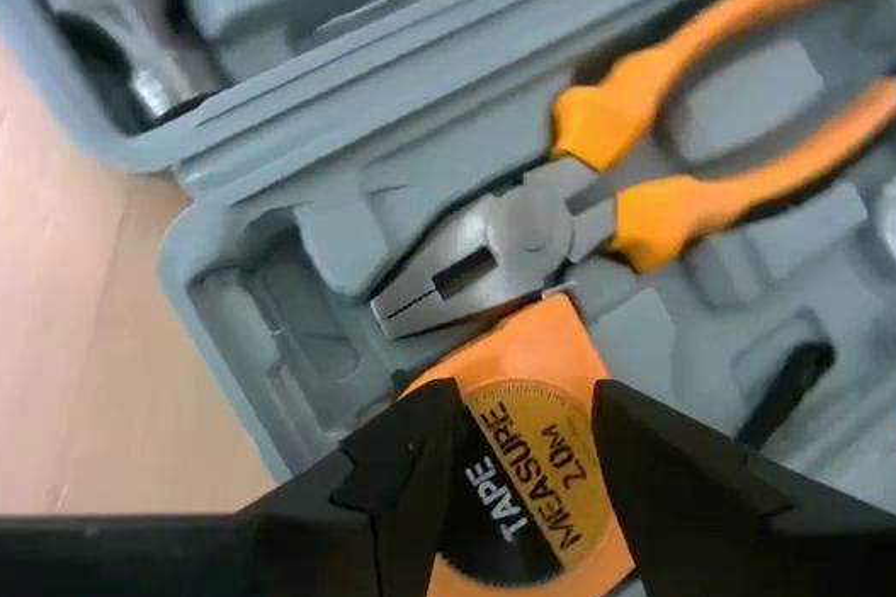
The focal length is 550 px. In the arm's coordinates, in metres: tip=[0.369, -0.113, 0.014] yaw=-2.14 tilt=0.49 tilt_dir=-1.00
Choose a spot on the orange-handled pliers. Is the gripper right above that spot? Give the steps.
Orange-handled pliers: at (657, 216)
Spot straight below the gripper: (533, 402)
Offset right in the picture ≈ 0.026 m
Offset up in the picture ≈ 0.038 m
Picture right, in the arm's axes = (cos(yaw), sin(yaw)) = (cos(-2.14), sin(-2.14)) = (-0.539, -0.842)
Picture up, in the arm's axes = (-sin(yaw), cos(yaw)) = (0.842, -0.539)
Move = offset right · picture right + offset up · picture up = 0.026 · (-0.539, -0.842) + 0.038 · (0.842, -0.539) = (0.018, -0.042) m
Target = tip + move = (0.369, -0.113) + (0.018, -0.042) = (0.387, -0.155) m
Distance to move = √(0.018² + (-0.042)²) = 0.046 m
Lined up (within 0.02 m)? 0.046 ≥ 0.02, so no
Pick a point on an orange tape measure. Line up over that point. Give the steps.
Orange tape measure: at (527, 458)
Spot straight below the gripper: (533, 402)
Offset right in the picture ≈ -0.005 m
Offset up in the picture ≈ -0.008 m
Picture right, in the arm's axes = (cos(yaw), sin(yaw)) = (cos(-2.14), sin(-2.14)) = (-0.539, -0.842)
Picture up, in the arm's axes = (-sin(yaw), cos(yaw)) = (0.842, -0.539)
Move = offset right · picture right + offset up · picture up = -0.005 · (-0.539, -0.842) + (-0.008) · (0.842, -0.539) = (-0.004, 0.009) m
Target = tip + move = (0.369, -0.113) + (-0.004, 0.009) = (0.365, -0.104) m
Distance to move = √((-0.004)² + 0.009²) = 0.010 m
Lined up already (within 0.02 m)? 0.010 < 0.02, so yes
